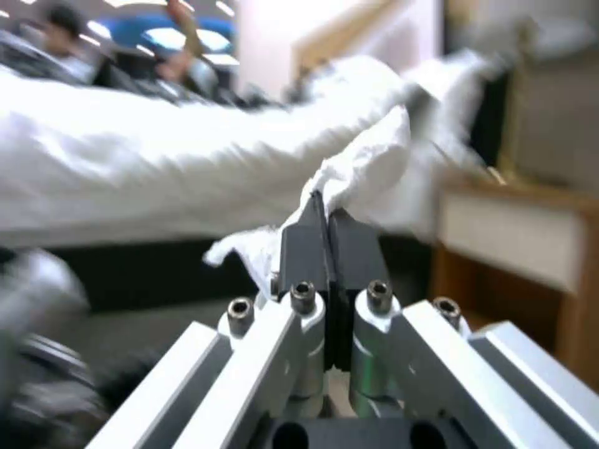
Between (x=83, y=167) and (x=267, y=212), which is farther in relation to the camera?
(x=267, y=212)

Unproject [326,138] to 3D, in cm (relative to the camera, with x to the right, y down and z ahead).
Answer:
(6.6, -16.5, 76.6)

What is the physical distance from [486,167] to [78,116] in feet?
4.013

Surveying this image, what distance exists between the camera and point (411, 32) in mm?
1381

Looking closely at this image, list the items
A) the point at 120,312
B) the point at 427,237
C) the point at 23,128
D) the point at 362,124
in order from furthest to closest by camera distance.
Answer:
the point at 427,237 > the point at 362,124 > the point at 120,312 > the point at 23,128

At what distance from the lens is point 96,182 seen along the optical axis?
1.857 feet

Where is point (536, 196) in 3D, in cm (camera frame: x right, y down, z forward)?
(58.5, -5.5, 74.4)

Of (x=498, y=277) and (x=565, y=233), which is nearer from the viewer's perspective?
(x=565, y=233)

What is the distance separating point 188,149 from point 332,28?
172.1 centimetres

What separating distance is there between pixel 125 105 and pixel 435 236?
0.921 metres

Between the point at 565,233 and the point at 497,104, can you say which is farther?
the point at 497,104

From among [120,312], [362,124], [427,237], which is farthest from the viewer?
[427,237]

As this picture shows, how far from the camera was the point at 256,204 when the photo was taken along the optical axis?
72.7 centimetres

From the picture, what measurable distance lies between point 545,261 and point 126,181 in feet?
3.132

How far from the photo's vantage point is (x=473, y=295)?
1.114 meters

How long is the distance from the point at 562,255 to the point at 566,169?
35.5 centimetres

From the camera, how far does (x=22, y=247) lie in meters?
0.556

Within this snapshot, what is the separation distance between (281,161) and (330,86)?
402 mm

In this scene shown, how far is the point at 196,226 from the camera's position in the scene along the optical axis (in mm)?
675

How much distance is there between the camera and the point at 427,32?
50.96 inches

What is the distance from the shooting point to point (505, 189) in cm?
81.3

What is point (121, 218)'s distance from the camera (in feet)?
1.969

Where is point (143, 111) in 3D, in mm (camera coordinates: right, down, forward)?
(-322, -177, 625)
